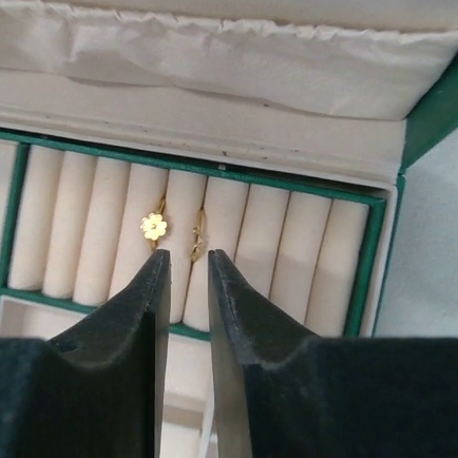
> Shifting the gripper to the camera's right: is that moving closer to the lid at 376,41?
yes
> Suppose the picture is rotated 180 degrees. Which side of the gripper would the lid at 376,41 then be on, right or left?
left
